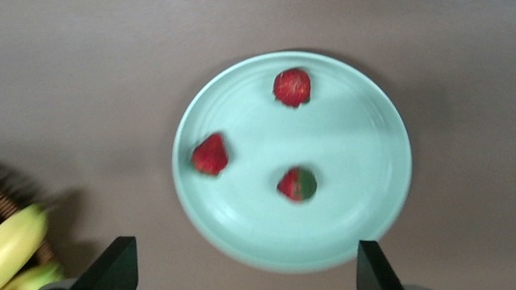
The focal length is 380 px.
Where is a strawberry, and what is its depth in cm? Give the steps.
Position in the image: (293, 84)
Opposite edges: (273, 87), (310, 87)
Size in the image = 310 − 273 = 37 px
True size ≈ 3.0 cm
Depth = focal length × true size / size in the image = 380 × 3.0 / 37 = 30.8 cm
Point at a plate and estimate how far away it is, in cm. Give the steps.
Position in the image: (349, 135)
Opposite edges: (173, 161), (411, 161)
Size in the image = 411 − 173 = 238 px
True size ≈ 19.8 cm
Depth = focal length × true size / size in the image = 380 × 19.8 / 238 = 31.6 cm
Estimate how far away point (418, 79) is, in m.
0.310
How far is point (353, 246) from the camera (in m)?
0.338
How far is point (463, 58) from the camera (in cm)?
30.2
